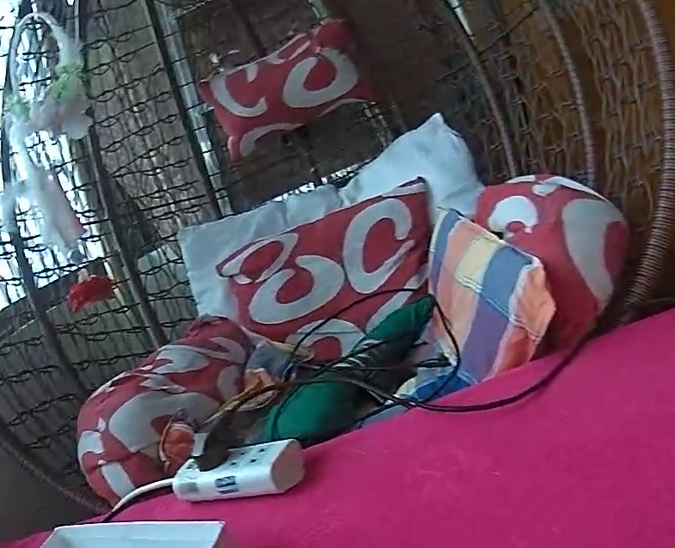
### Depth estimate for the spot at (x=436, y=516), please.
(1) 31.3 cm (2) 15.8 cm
1

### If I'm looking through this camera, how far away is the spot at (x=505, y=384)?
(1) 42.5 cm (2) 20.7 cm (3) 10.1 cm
1

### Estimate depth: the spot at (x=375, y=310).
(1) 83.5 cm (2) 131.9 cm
1

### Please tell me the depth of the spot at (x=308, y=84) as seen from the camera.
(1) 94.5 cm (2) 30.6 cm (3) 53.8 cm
1

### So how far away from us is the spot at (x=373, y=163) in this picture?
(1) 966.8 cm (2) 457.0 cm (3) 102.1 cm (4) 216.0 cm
3

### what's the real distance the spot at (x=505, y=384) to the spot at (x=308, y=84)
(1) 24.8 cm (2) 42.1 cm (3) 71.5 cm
3

